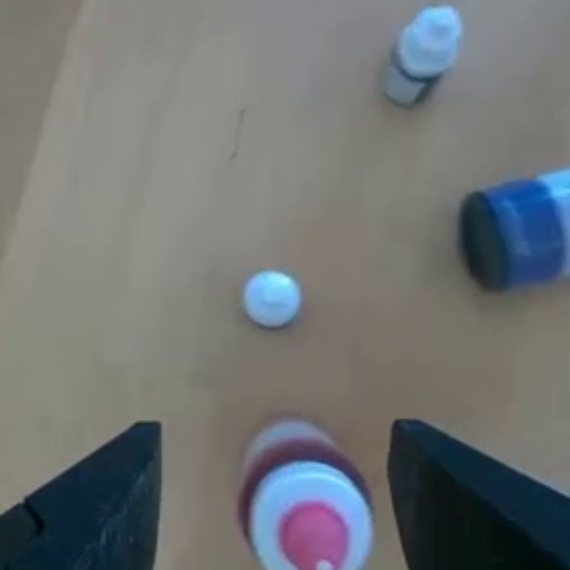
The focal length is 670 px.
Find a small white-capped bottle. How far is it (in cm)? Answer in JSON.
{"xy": [423, 59], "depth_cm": 21.4}
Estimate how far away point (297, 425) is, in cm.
24.1
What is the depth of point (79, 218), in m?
0.256
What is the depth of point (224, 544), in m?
0.249
